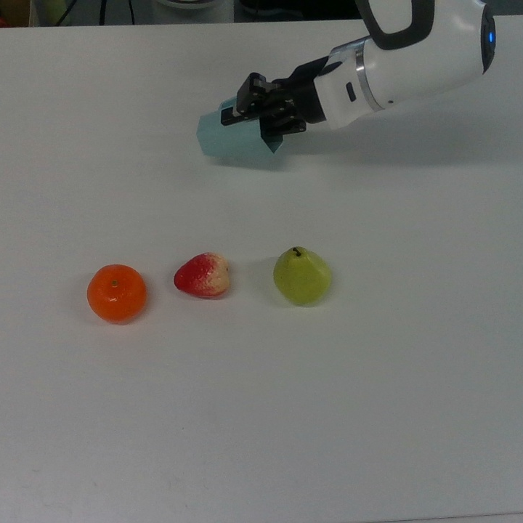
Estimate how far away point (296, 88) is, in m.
0.798
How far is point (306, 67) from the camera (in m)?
0.796
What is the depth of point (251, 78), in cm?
81.0
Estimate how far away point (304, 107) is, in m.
0.803
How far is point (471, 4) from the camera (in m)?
0.680
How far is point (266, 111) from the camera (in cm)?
84.7
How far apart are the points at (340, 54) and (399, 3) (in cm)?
9.7
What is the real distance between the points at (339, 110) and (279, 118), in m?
0.145
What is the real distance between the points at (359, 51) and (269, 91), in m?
0.127
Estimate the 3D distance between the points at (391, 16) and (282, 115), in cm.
21.0
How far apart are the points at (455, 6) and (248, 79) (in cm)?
26.0
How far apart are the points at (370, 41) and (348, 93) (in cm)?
6.5
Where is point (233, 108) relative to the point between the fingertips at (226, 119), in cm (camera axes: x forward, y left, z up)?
-2.7, -1.1, 0.9
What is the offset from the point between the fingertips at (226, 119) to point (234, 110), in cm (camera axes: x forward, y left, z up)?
-2.8, -1.3, 0.6
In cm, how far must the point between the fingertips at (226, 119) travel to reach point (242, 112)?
4.7
